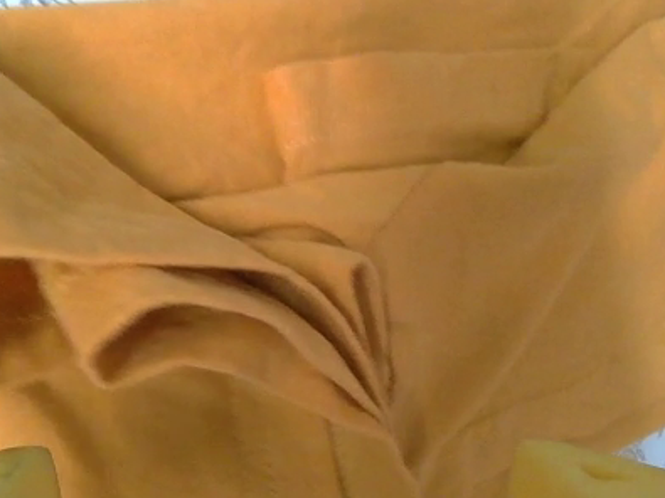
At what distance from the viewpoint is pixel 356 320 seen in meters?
0.145

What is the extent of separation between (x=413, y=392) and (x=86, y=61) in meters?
0.129

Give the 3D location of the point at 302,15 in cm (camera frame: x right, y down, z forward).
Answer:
(-0.9, -6.5, 18.0)

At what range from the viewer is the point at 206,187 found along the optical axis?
0.163 meters

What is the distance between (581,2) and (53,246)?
0.692 feet

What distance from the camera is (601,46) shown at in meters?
0.241

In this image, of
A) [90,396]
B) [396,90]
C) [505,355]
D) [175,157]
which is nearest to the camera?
[90,396]

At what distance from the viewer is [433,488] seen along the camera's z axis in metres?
0.214

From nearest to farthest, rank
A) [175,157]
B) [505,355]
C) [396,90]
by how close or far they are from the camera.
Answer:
[175,157]
[396,90]
[505,355]

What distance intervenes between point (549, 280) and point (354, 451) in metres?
0.094

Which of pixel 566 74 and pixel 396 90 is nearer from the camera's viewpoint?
pixel 396 90

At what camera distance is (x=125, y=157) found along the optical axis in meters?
0.153

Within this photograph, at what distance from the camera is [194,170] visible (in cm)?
16.1

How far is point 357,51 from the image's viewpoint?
0.622 feet

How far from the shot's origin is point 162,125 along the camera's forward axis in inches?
6.21

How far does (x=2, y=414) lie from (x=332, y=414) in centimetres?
6.6

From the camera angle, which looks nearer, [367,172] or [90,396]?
[90,396]

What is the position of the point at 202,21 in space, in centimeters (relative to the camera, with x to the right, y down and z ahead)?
(-3.4, -5.9, 16.6)

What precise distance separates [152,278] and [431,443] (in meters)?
0.134

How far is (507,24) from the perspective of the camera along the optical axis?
219mm

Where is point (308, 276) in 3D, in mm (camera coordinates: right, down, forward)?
(-5, 6, 143)

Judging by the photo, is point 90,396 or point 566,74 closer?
point 90,396

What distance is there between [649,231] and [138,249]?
20.3cm
